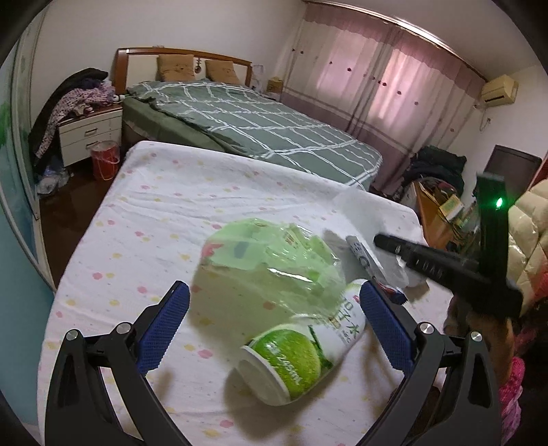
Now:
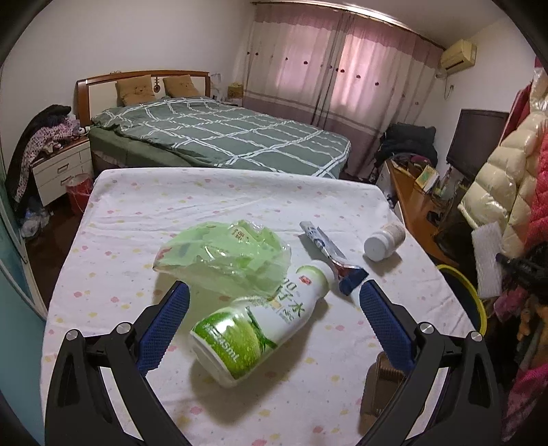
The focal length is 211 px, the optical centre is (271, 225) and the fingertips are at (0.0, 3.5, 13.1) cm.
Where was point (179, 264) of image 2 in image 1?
[237, 267]
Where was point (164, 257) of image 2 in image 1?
[215, 254]
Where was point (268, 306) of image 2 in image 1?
[329, 325]
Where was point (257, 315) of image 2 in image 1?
[319, 335]
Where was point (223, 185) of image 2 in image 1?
[271, 181]
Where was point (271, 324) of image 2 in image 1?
[331, 345]
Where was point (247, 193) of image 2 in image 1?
[295, 194]
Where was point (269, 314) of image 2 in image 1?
[330, 334]
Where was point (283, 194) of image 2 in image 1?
[328, 202]
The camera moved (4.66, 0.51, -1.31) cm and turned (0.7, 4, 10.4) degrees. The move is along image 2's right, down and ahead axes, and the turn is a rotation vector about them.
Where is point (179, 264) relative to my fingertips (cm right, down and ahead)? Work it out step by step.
In image 1: (237, 267)
Lens distortion: too large to triangulate
Estimated depth ≈ 15.9 cm
Right of the camera ≈ -7.5 cm
Down from the camera ≈ 3.2 cm
Offset = (right, down, depth) − fingertips = (-7.5, 3.2, 15.9) − (0.0, 3.5, 13.1) = (-7.5, -0.3, 2.8) cm
Between the fingers? no
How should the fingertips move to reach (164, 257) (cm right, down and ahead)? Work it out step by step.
In image 1: (215, 254)
Lens distortion: too large to triangulate
Estimated depth ≈ 17.2 cm
Right of the camera ≈ -9.7 cm
Down from the camera ≈ 2.8 cm
Offset = (right, down, depth) − fingertips = (-9.7, 2.8, 17.2) − (0.0, 3.5, 13.1) = (-9.7, -0.7, 4.1) cm
Between the fingers? no
